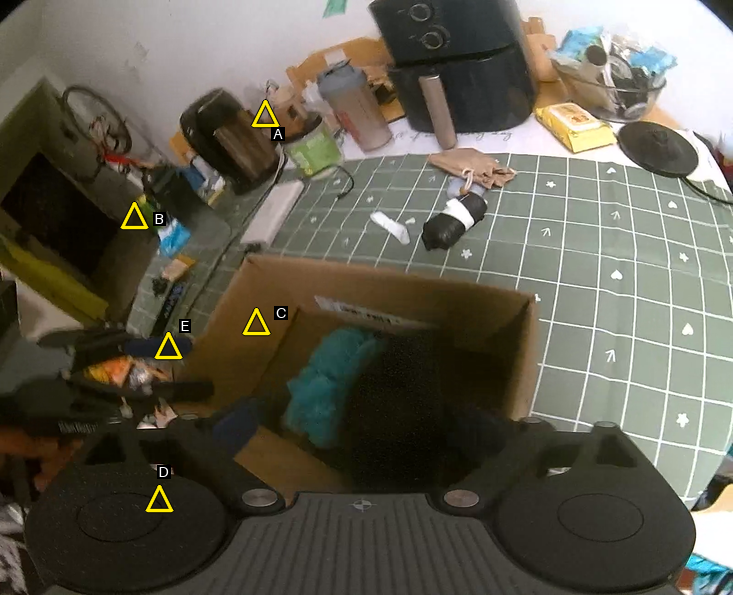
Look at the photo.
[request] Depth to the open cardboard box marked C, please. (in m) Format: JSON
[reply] {"value_m": 0.332}
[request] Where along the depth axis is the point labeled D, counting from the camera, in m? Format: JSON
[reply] {"value_m": 0.051}
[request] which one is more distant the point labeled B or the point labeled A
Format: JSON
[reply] {"value": "point labeled B"}
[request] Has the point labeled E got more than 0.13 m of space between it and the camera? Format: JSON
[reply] {"value": true}
